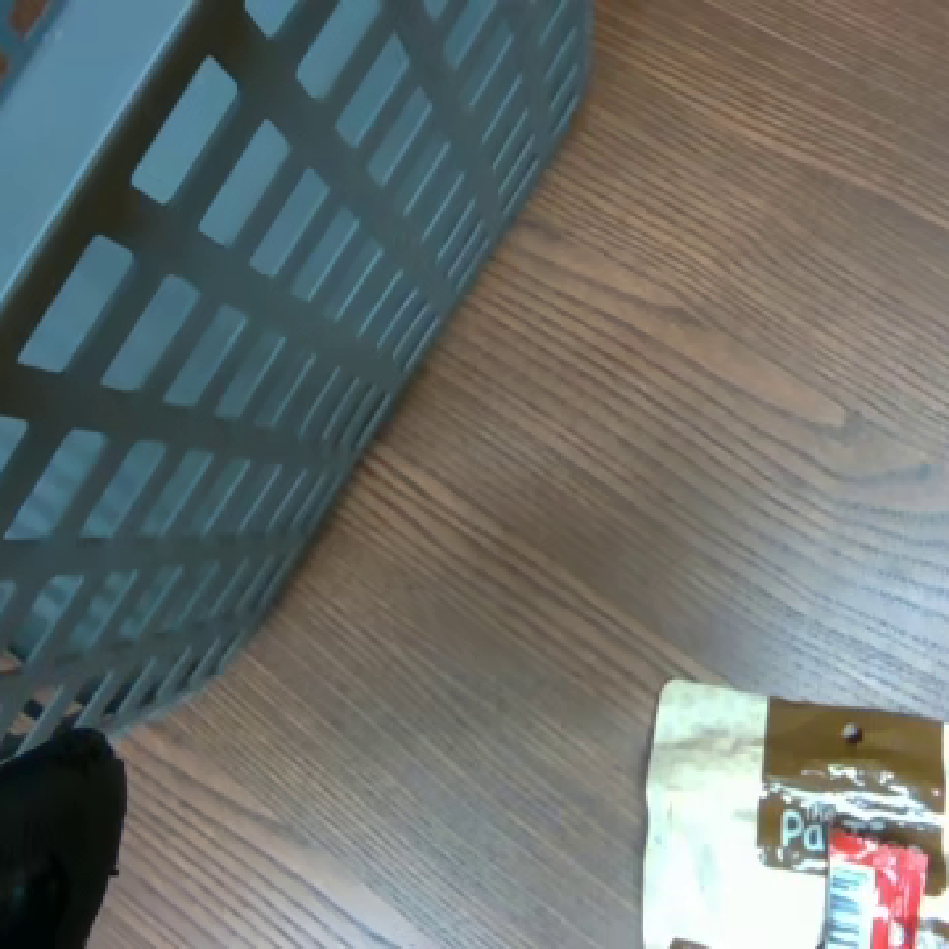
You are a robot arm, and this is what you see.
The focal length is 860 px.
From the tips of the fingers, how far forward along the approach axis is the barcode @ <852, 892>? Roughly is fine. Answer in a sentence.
Along the tool axis, the barcode @ <852, 892> sits beyond the tool tip by 14 cm.
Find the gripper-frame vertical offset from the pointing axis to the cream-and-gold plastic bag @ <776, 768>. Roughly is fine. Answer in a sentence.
For the arm to point straight at the cream-and-gold plastic bag @ <776, 768>, its up/down shift in gripper coordinates is 18 cm down.
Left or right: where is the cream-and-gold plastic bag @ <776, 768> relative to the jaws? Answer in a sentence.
To grasp the cream-and-gold plastic bag @ <776, 768>, the jaws have to slide right.
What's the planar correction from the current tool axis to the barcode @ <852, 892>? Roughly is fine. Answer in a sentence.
The sideways and vertical offset from the gripper's axis to the barcode @ <852, 892> is 11 cm right and 20 cm down.
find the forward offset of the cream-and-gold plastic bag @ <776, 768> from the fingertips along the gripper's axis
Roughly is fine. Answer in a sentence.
Along the gripper's pointing direction, the cream-and-gold plastic bag @ <776, 768> lies ahead of the fingertips by 18 cm.
